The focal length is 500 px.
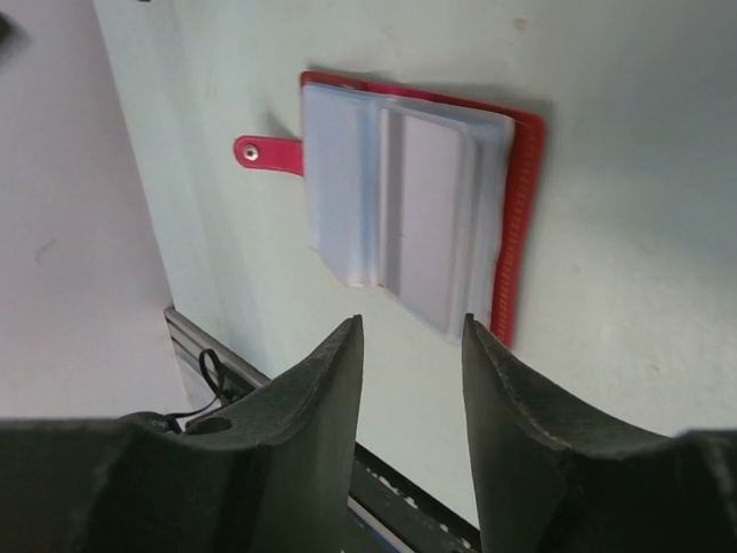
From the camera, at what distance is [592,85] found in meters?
0.15

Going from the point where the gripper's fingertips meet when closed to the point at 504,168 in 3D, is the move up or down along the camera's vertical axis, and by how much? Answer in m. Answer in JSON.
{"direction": "up", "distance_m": 0.056}

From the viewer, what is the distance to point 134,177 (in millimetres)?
680

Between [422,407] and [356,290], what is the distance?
0.08m

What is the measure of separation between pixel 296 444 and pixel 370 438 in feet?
0.95

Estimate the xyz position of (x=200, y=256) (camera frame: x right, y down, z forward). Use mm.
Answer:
(-171, -21, 530)

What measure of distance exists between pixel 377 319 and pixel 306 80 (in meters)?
0.14

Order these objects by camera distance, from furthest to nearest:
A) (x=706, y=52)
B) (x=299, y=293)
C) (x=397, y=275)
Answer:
(x=299, y=293)
(x=397, y=275)
(x=706, y=52)

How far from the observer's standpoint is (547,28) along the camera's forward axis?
0.16 m

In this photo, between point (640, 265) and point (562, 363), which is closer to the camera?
point (640, 265)

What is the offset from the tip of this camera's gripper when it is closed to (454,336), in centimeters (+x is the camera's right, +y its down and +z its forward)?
(2.4, 0.9, 6.0)

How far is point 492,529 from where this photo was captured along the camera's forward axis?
0.273ft

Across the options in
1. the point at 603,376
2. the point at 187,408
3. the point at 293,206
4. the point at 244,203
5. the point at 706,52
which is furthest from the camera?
the point at 187,408

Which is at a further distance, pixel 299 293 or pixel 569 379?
pixel 299 293

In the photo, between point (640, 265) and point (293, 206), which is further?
point (293, 206)

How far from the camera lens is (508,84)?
0.17 m

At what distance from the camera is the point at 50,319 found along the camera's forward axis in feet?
2.17

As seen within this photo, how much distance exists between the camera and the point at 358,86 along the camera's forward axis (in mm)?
240

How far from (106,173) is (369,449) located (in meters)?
0.52

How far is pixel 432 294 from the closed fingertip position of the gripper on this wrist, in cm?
6.7

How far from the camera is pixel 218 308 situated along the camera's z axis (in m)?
0.54

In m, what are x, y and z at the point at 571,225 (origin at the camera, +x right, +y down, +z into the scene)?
(0.072, -0.018, 0.169)

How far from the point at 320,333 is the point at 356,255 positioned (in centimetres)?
11.5

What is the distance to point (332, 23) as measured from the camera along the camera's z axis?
0.25 meters

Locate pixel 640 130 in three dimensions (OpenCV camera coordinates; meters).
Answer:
(0.081, -0.044, 0.140)

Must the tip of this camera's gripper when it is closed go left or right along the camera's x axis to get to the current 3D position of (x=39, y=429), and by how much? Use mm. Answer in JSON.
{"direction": "left", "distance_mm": 35}

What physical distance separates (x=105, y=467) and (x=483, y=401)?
72 mm
